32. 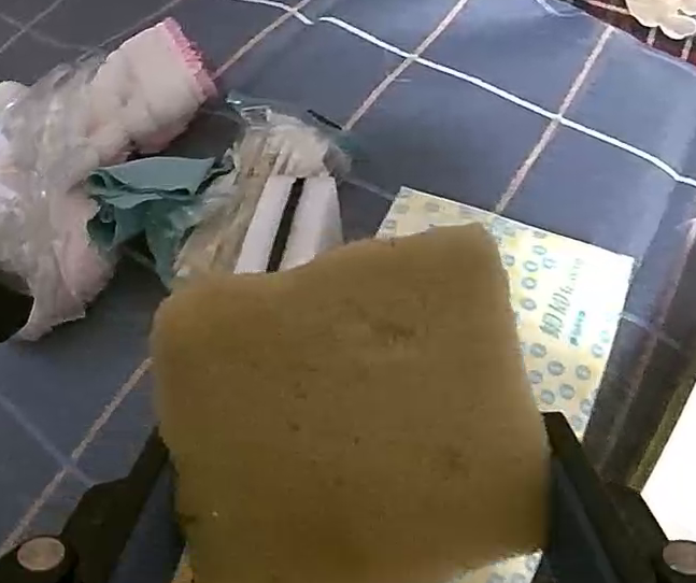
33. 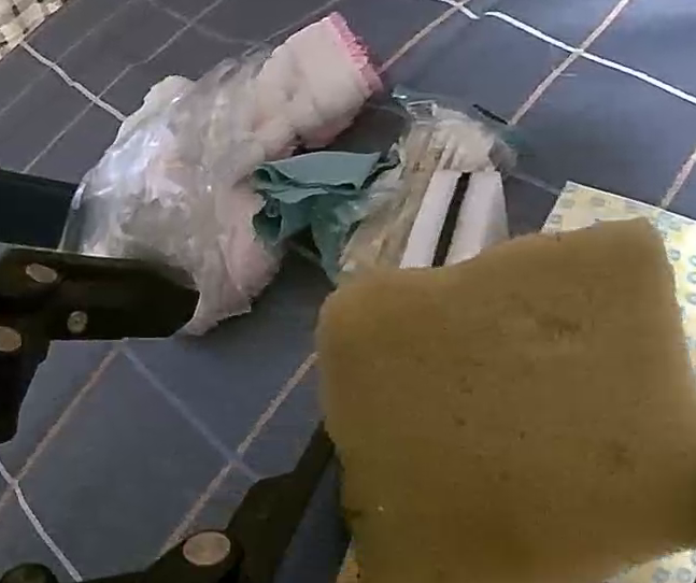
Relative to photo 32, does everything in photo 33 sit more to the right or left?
right
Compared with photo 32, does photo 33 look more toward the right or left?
left
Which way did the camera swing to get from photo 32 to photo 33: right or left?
left
